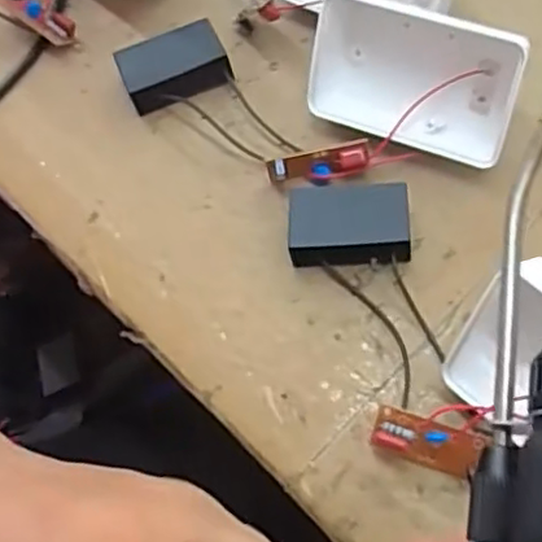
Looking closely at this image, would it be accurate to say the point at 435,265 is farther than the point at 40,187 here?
No

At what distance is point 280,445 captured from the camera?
28.0 cm

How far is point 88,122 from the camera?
0.37m

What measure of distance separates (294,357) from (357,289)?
0.04 meters

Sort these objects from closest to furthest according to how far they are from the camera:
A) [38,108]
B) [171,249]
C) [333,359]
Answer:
[333,359] < [171,249] < [38,108]

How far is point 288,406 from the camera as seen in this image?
284mm

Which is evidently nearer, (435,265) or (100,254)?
(435,265)

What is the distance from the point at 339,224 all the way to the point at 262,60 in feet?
0.37

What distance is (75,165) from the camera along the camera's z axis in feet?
1.17

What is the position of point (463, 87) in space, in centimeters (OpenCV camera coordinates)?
(8.4, -8.0, 30.7)

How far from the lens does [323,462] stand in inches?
10.75

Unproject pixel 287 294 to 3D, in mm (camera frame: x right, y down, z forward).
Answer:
(8, 9, 304)

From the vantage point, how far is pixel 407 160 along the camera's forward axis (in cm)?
31.4

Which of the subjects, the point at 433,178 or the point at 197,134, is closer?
the point at 433,178

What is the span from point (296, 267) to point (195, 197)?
0.06 meters

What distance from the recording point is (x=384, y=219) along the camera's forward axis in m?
0.29

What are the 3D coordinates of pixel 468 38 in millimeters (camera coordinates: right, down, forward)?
(83, -98, 293)

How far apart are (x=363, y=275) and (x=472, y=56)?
10.5 centimetres

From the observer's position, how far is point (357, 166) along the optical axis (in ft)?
1.03

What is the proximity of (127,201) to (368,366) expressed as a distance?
0.14 metres

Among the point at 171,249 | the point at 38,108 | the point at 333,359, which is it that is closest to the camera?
the point at 333,359

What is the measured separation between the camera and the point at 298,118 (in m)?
0.34

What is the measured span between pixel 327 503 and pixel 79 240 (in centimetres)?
15.6
